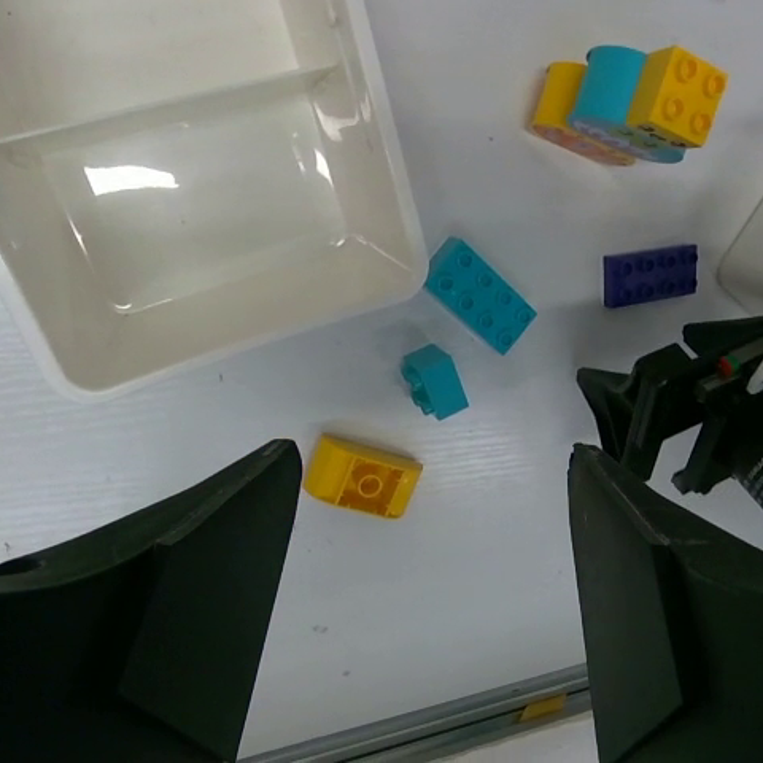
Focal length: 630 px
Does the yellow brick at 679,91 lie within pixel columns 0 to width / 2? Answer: No.
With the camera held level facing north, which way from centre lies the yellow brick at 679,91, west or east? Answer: East.
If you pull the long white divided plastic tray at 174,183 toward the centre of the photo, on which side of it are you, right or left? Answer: Right.
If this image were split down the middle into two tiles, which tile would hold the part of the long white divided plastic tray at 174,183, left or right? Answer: Left.
